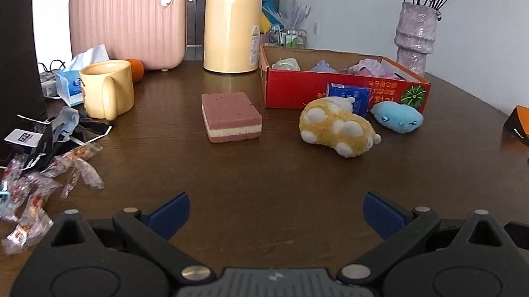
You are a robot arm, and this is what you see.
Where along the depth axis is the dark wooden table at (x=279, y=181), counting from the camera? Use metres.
Close to 0.296 m.

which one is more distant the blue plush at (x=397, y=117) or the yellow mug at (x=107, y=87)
The blue plush is deeper.

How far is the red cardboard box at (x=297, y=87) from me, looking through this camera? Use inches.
Depth: 18.0 in.

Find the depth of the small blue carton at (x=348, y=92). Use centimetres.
It's about 44.1 cm away.

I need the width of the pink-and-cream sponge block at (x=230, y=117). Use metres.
Looks like 0.076 m.

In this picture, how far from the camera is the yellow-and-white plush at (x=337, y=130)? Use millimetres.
That's 331 mm.

